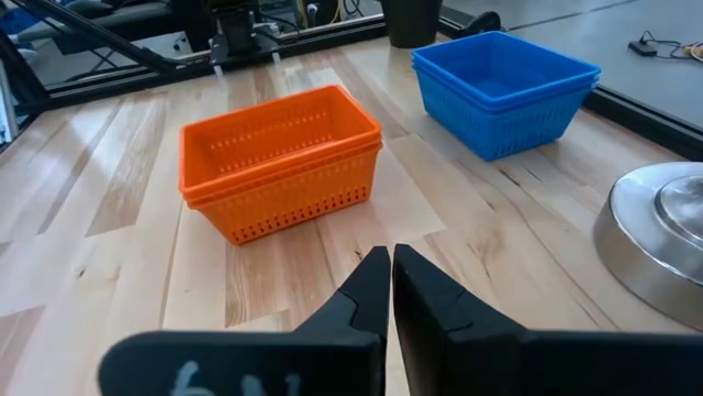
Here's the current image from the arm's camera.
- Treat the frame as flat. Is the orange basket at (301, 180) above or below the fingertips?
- above
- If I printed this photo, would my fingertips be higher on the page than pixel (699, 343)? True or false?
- true
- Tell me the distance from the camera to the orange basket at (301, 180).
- about 28 cm
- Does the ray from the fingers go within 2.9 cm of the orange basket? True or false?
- false
